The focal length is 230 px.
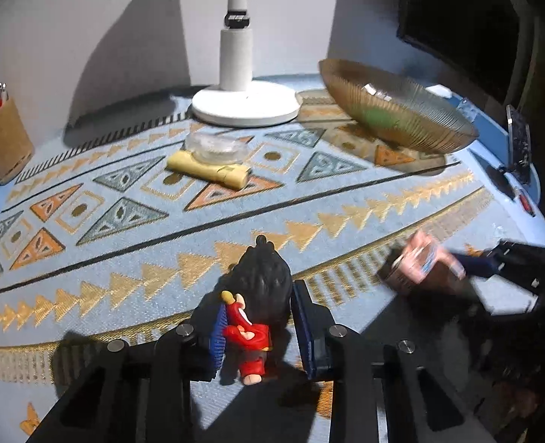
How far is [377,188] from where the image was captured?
0.691ft

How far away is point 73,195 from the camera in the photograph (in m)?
0.172

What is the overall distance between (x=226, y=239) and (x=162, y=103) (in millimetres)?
289

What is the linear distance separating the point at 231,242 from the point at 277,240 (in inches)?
1.24

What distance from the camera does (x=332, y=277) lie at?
0.477 feet

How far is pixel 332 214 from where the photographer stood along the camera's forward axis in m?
0.182

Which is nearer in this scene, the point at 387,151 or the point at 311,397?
the point at 311,397

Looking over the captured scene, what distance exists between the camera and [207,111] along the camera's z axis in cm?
25.4

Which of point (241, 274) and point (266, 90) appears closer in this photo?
point (241, 274)

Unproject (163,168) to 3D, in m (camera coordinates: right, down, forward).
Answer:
(-0.105, -0.052, 0.203)

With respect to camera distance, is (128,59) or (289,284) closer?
(289,284)

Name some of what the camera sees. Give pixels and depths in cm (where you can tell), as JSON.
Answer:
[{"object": "clear round dish", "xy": [217, 150]}, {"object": "ribbed amber glass bowl", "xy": [395, 114]}, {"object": "pen holder", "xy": [2, 141]}, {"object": "patterned blue cloth", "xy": [149, 239], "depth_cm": 15.1}, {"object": "yellow roll", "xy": [210, 169], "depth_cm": 18.8}, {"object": "small figurine", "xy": [263, 277], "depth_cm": 10.8}]

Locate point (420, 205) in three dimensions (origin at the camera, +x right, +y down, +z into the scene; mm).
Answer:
(151, -17, 202)

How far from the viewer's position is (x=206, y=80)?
0.339 m

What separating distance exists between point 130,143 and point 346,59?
448mm

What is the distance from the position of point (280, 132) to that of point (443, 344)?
0.875ft

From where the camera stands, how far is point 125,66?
0.826 feet

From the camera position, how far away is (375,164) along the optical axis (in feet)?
0.783
